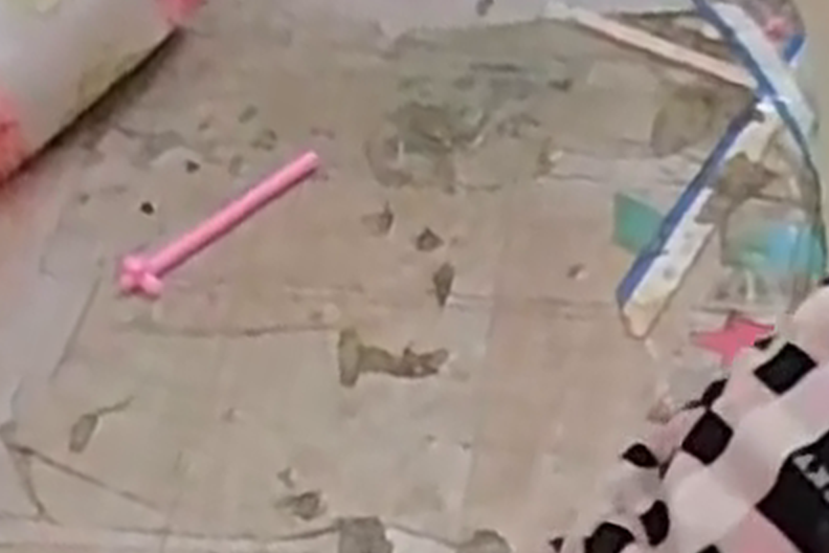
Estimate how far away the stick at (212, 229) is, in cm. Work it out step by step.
Edges: (118, 283), (318, 165)
Actual size: about 8.1 cm
Size in pixels = sqrt((318 - 118)^2 + (283 - 165)^2) = 232 px
Focal length: about 1390 px
Distance = focal length * actual size / size in pixels = 1390 * 8.1 / 232 = 48.5 cm
